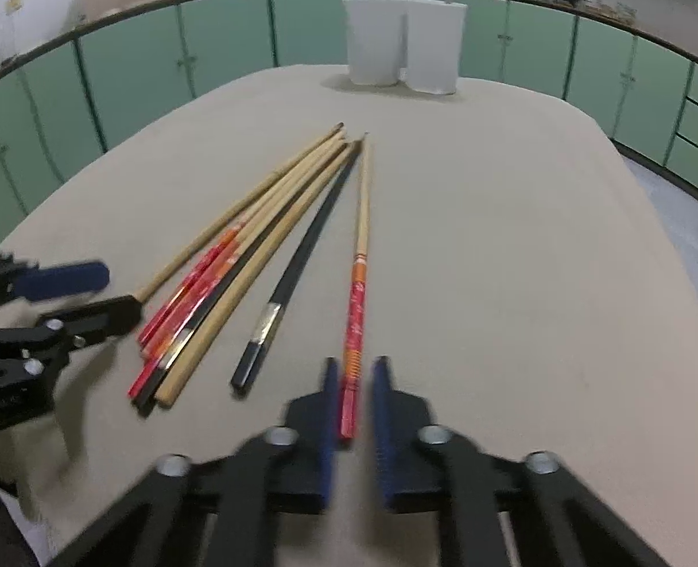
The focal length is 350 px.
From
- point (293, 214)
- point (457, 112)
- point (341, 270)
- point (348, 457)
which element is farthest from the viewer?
point (457, 112)

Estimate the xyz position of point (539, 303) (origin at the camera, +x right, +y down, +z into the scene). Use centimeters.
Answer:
(9.0, 1.0, 15.0)

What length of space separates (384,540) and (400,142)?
0.894 feet

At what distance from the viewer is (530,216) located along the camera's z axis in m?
0.199

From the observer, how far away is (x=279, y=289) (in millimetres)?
157

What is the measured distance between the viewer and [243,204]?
21.4 cm

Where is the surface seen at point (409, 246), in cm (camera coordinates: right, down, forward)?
(3.1, -1.9, 18.1)

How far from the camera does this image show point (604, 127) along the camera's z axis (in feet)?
5.004

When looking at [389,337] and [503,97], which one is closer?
[389,337]

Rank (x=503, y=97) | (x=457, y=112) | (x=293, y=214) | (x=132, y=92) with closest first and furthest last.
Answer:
(x=293, y=214) → (x=457, y=112) → (x=503, y=97) → (x=132, y=92)

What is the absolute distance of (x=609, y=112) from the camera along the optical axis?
144.8cm

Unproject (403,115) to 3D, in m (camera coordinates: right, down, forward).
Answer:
(0.054, -0.170, 0.325)

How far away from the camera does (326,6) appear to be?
4.453ft

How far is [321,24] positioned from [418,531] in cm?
190.9

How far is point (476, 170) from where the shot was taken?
240 millimetres

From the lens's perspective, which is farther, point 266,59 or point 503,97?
point 266,59

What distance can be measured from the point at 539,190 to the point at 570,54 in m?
2.090

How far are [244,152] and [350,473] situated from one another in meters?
0.257

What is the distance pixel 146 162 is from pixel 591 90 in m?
2.224

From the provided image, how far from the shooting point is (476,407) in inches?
4.62

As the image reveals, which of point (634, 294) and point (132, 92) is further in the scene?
point (132, 92)

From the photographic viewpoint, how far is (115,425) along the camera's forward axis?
0.112m

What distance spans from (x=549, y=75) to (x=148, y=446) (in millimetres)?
2388
